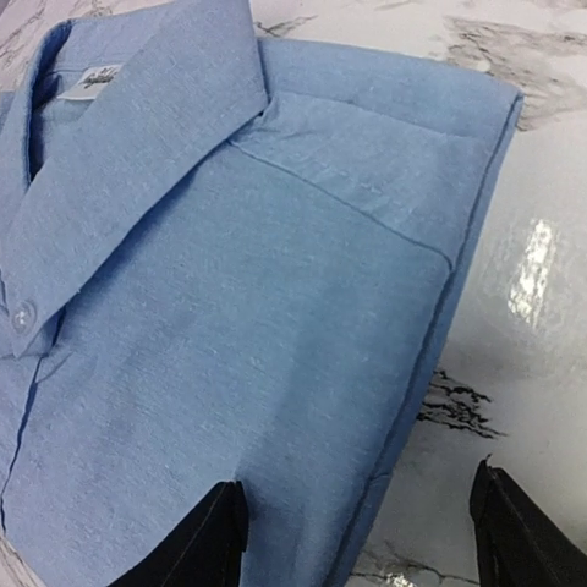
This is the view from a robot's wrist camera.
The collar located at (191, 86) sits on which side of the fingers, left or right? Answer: I'd say left.
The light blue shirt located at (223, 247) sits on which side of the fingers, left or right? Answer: I'd say left.
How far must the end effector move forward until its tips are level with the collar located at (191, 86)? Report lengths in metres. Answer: Roughly 0.055 metres ahead of the tips.
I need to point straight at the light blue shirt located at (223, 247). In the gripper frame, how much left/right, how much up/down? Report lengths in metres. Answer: The alignment correction needed for the light blue shirt located at (223, 247) in the tool frame is 0.034 metres to the left and 0.051 metres up.
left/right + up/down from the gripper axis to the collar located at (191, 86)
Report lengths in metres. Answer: The alignment correction needed for the collar located at (191, 86) in gripper coordinates is 0.045 metres to the left and 0.094 metres up.
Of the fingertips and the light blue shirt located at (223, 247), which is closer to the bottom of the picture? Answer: The fingertips are nearer the bottom of the picture than the light blue shirt located at (223, 247).
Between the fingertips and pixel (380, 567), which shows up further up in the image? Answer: The fingertips are further up in the image.
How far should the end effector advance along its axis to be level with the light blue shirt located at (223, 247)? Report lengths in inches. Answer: The light blue shirt located at (223, 247) is 1.5 inches ahead.
